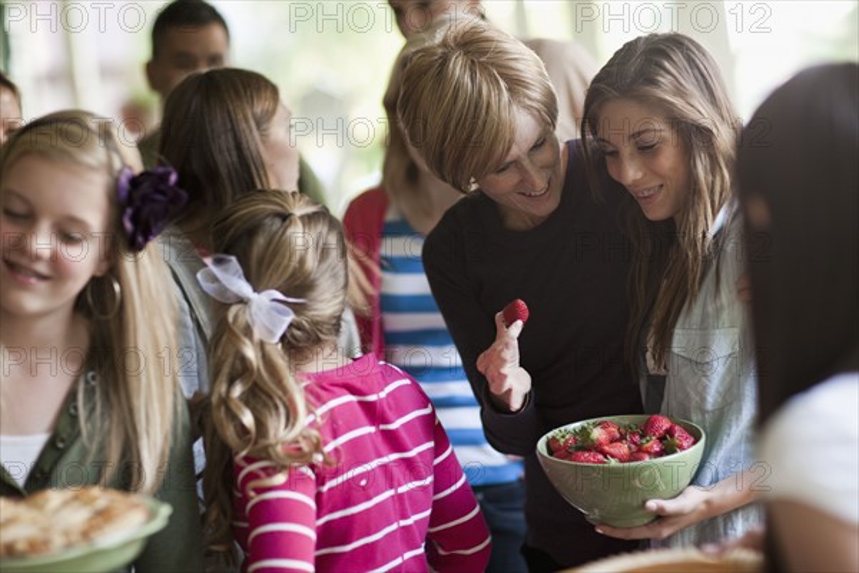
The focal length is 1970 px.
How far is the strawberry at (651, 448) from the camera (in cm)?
232.3
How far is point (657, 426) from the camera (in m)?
2.356
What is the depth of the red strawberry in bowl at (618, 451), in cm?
232.0
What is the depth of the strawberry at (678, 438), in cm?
232.8
